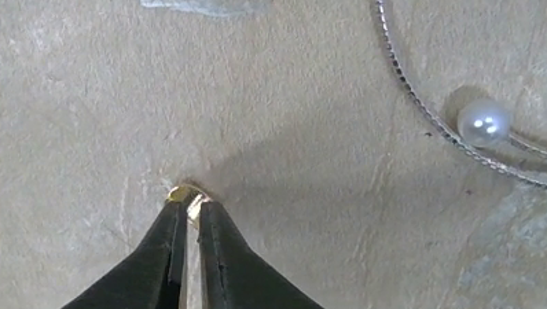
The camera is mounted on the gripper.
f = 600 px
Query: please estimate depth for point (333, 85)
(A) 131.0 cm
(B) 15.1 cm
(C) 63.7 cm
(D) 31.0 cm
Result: (B)
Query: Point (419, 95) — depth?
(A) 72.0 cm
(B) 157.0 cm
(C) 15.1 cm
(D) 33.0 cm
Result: (C)
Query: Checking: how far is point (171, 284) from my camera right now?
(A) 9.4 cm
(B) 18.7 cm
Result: (A)
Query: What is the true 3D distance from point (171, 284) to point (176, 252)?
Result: 1.8 cm
